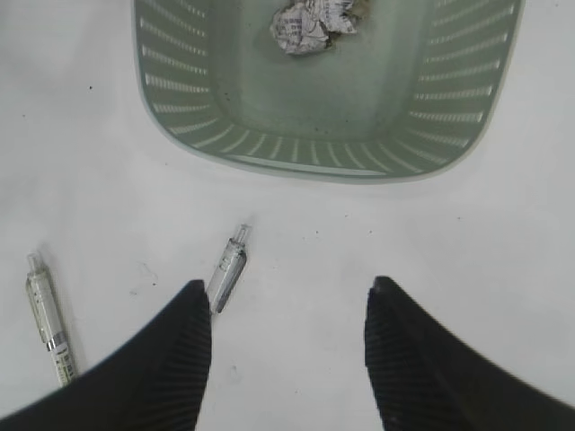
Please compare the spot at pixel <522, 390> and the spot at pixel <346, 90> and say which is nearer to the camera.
Of the two, the spot at pixel <522, 390> and the spot at pixel <346, 90>, the one nearest the camera is the spot at pixel <522, 390>.
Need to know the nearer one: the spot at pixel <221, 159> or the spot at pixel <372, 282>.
Of the spot at pixel <221, 159> and the spot at pixel <372, 282>, the camera is closer to the spot at pixel <221, 159>.
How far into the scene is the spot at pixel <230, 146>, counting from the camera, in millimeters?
The range from the camera to the spot at pixel <230, 146> is 208 millimetres.
